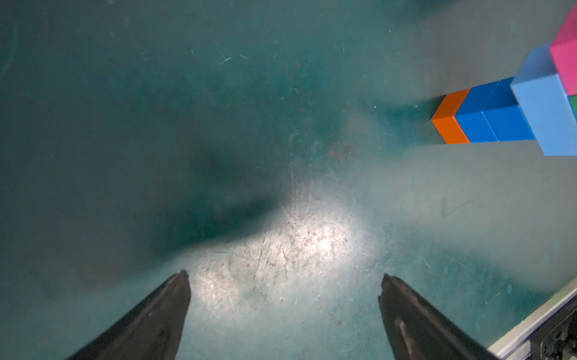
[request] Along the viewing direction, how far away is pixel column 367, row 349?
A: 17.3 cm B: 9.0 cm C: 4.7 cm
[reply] A
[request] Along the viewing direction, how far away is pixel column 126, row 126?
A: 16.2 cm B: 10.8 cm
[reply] B
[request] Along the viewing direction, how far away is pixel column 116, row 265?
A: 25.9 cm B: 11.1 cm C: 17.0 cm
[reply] B
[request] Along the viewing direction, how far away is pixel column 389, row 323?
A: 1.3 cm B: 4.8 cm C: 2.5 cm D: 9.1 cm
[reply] D
